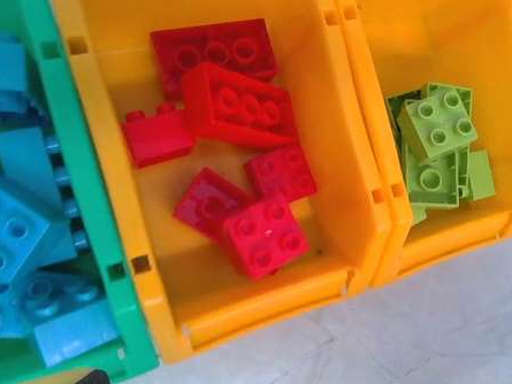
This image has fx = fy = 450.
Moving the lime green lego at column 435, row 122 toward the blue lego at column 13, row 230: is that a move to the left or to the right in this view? left
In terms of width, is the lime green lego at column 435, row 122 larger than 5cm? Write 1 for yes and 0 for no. 0
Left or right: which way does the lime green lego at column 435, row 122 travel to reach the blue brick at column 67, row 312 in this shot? left
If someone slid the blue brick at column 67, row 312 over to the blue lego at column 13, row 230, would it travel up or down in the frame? up
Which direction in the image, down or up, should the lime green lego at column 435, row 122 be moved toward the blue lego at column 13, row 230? down
